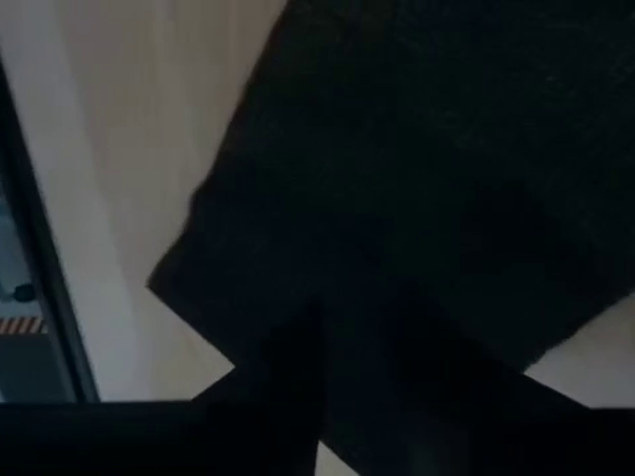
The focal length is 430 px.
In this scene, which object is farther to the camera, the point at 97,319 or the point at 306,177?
the point at 97,319

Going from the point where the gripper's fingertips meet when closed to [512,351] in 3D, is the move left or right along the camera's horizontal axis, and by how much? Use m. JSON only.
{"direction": "right", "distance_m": 0.039}

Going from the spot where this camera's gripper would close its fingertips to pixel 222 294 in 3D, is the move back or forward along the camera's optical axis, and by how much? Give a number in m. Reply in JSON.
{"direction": "forward", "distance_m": 0.024}

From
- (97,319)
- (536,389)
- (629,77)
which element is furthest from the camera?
(97,319)

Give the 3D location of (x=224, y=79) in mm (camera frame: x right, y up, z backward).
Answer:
(-25, 43, -116)

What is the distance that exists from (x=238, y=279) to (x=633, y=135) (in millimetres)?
103

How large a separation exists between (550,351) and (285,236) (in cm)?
7.3

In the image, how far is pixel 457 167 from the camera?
10.0cm

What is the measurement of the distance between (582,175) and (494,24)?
3.7 cm

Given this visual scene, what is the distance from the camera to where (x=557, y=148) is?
0.091m

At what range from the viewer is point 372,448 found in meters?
0.125

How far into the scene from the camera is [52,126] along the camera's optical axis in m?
0.144

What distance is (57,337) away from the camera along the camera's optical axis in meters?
0.176

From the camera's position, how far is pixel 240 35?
0.110 metres

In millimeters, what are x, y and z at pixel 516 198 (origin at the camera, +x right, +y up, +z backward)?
(45, 9, -97)

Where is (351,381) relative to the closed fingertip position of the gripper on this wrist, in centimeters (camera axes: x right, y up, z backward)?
(-0.1, -2.2, -1.2)

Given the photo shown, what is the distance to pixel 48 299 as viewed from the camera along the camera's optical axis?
0.562ft

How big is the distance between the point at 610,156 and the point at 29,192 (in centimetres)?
18.1

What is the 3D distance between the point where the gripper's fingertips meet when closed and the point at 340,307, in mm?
9

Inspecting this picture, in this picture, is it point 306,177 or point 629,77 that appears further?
point 306,177

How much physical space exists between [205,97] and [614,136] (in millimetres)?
99

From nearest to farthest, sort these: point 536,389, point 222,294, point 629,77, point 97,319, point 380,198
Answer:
point 536,389 < point 629,77 < point 380,198 < point 222,294 < point 97,319

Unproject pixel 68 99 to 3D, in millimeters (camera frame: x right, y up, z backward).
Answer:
(-81, 45, -138)

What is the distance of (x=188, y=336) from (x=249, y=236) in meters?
0.048

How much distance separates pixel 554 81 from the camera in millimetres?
88

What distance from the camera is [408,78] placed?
0.323 ft

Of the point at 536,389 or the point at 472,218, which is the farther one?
the point at 472,218
